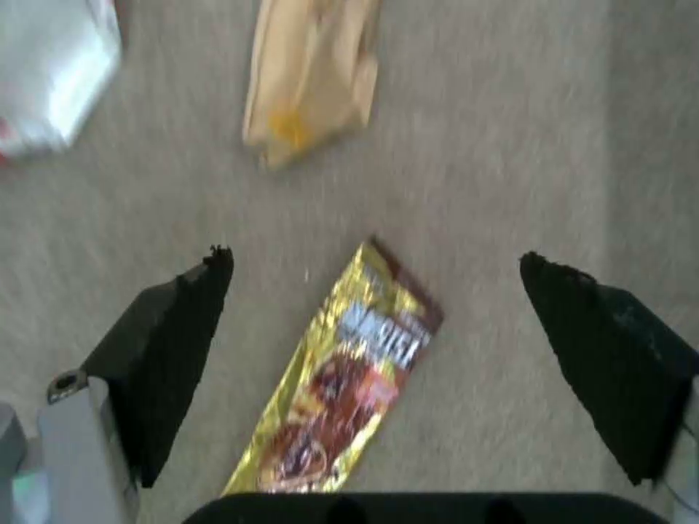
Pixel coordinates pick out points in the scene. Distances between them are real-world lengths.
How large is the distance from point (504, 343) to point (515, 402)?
1.33 inches

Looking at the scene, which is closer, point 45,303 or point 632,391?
point 632,391

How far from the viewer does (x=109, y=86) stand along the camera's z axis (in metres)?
0.239

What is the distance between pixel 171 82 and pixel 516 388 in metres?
0.300

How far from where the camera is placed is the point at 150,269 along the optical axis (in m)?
0.234

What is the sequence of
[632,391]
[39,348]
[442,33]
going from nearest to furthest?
[632,391], [39,348], [442,33]

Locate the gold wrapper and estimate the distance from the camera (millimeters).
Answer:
(342, 379), 236 millimeters

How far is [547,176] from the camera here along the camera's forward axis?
11.01 inches

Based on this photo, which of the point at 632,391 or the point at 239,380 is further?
the point at 239,380

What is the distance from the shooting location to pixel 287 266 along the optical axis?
0.808 ft

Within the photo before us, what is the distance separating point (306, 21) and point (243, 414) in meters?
0.199

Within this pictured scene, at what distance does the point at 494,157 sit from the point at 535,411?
0.487 ft

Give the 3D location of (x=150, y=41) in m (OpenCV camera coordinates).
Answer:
(-0.140, -0.117, 0.245)

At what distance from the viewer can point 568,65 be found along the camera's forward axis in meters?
0.290

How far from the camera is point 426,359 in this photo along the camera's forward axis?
10.06 inches

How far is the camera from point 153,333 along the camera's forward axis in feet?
0.262

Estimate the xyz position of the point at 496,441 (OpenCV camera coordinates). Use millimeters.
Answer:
(107, 98, 258)

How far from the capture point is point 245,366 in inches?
9.34
